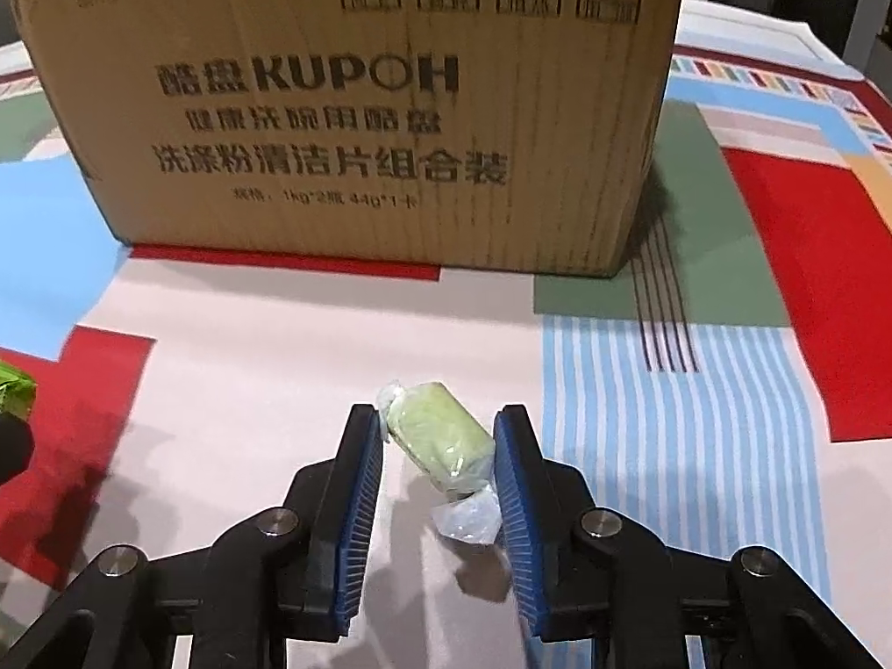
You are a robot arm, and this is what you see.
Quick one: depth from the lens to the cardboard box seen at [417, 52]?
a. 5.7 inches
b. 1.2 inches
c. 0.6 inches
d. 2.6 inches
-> a.
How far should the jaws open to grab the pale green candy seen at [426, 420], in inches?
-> 0.7 inches.
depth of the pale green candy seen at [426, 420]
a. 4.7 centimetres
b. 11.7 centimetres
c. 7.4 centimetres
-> b.
